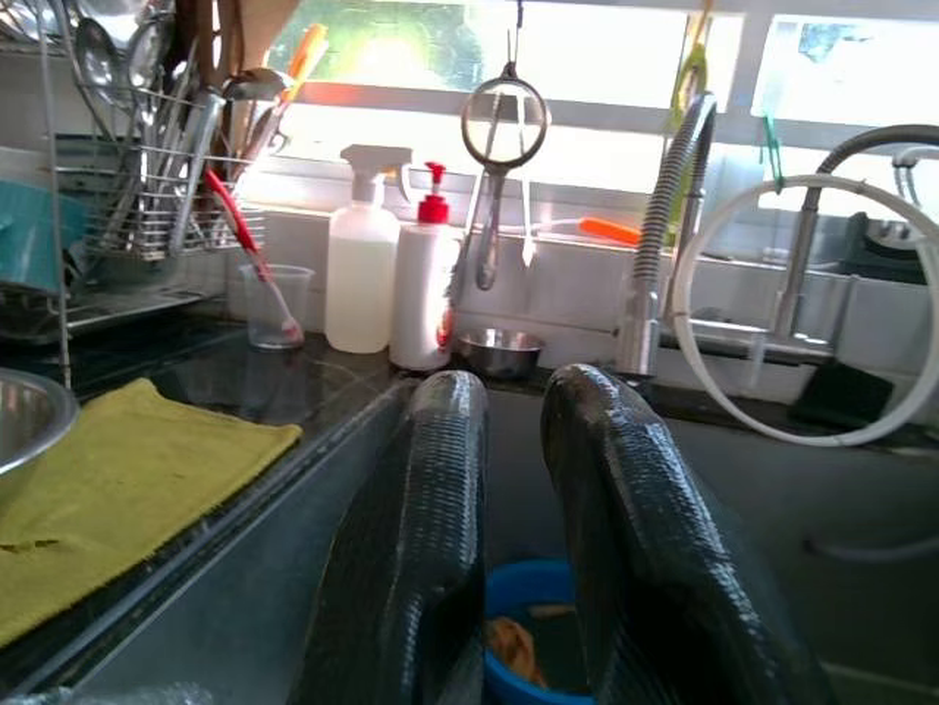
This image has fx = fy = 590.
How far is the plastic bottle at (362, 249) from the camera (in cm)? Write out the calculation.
Actual size ≈ 20.3 cm
Edges: (350, 352), (376, 145)
Apparent size = √((376 − 350)² + (352 − 145)²) = 209 px
Distance = focal length × actual size ÷ apparent size = 590 × 20.3 ÷ 209 = 57.3 cm
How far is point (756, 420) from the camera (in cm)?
51.8
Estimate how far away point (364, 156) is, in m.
0.567
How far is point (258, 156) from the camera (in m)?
0.572
